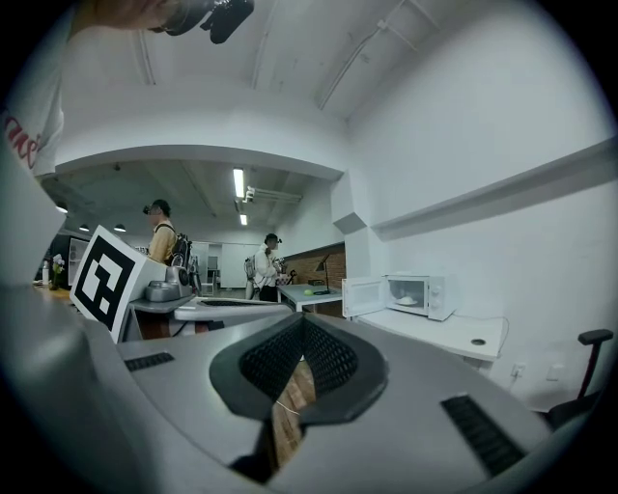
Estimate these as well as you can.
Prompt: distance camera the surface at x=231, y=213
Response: 583.0 cm

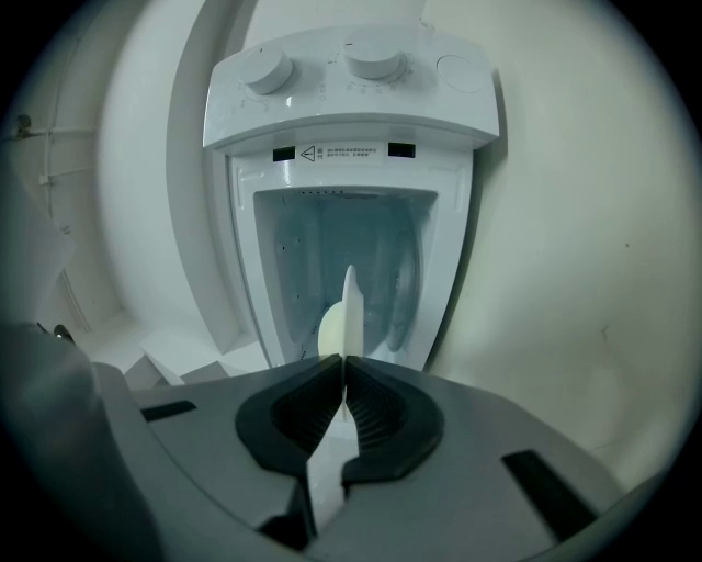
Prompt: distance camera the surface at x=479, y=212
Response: 13.4 cm

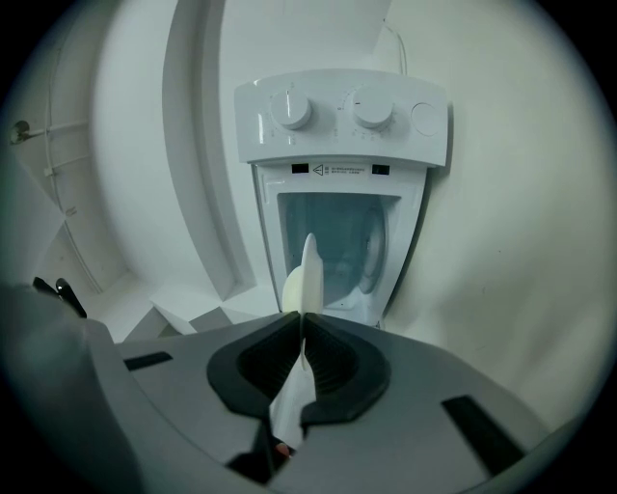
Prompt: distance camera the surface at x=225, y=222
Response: 66.0 cm

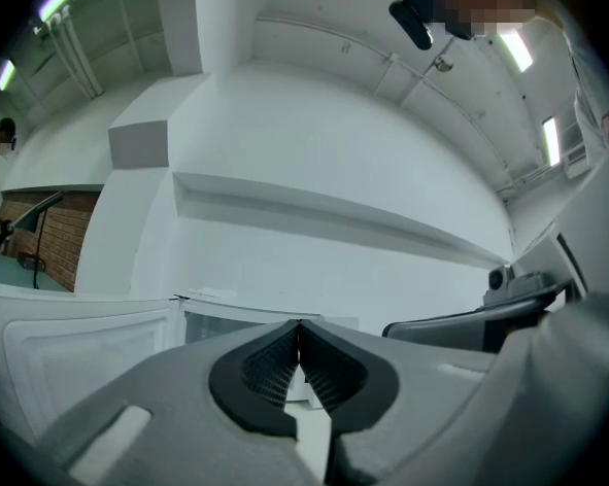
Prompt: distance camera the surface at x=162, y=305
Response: 22.4 cm

